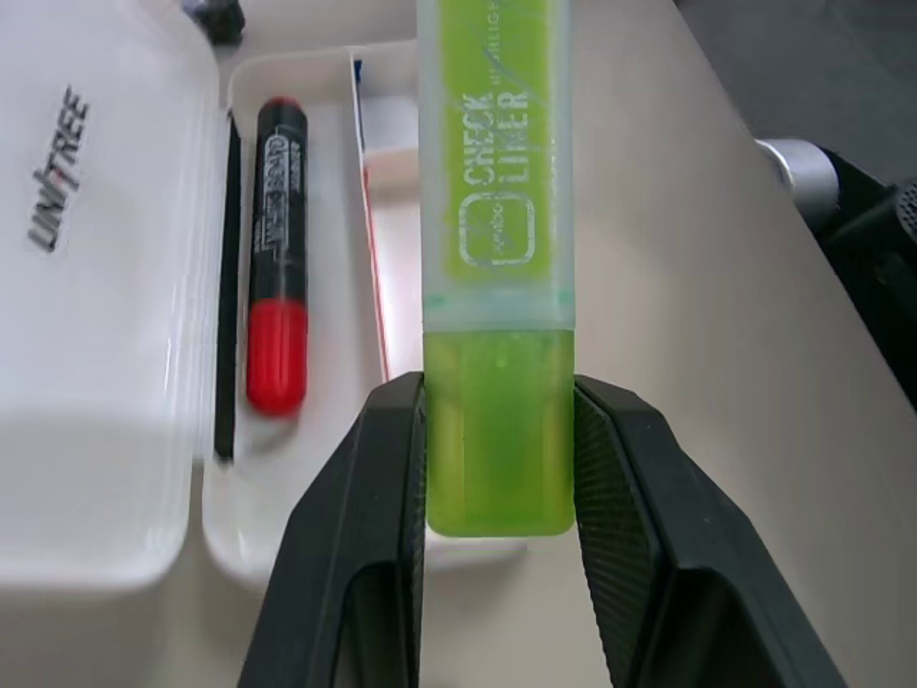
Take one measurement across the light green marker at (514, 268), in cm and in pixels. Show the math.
True size ≈ 2.5 cm
Edges: (421, 270), (573, 267)
Size in pixels = √((573 − 421)² + (270 − 267)²) = 152 px
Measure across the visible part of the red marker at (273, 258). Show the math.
True size ≈ 1.6 cm
Edges: (251, 258), (305, 258)
Size in pixels = 305 − 251 = 54 px
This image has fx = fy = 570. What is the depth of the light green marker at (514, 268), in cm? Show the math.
Depth = focal length × true size ÷ size in pixels = 570 × 2.5 ÷ 152 = 9.4 cm
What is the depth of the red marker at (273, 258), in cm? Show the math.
Depth = focal length × true size ÷ size in pixels = 570 × 1.6 ÷ 54 = 16.9 cm
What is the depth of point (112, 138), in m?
0.14
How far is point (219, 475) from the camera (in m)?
0.14
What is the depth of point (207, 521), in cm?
12.7
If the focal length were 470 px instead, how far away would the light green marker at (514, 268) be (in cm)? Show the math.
Depth = focal length × true size ÷ size in pixels = 470 × 2.5 ÷ 152 = 7.7 cm
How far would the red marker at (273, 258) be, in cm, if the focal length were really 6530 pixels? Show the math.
Depth = focal length × true size ÷ size in pixels = 6530 × 1.6 ÷ 54 = 193.5 cm
